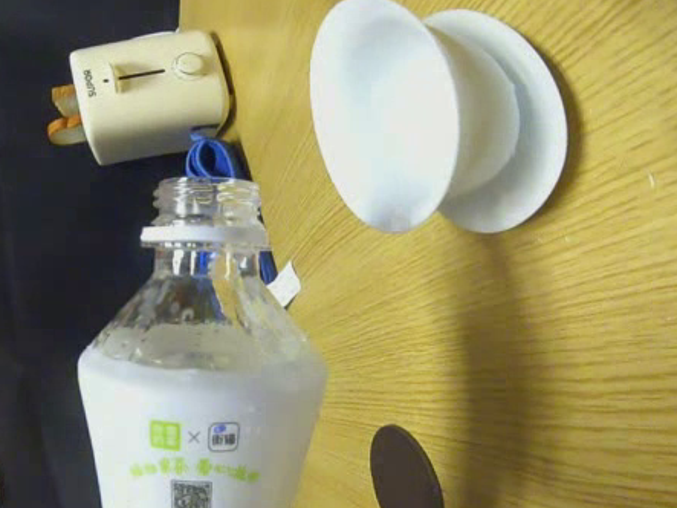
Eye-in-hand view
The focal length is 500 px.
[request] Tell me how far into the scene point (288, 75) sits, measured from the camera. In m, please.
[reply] Depth: 0.319 metres.
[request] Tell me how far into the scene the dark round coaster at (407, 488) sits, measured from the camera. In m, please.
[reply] Depth: 0.256 metres.
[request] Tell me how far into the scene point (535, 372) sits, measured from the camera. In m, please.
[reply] Depth: 0.168 metres.
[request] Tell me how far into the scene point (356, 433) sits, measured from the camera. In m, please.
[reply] Depth: 0.315 metres.
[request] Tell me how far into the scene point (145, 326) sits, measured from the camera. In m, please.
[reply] Depth: 0.085 metres.
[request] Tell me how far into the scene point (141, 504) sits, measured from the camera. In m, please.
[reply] Depth: 0.078 metres.
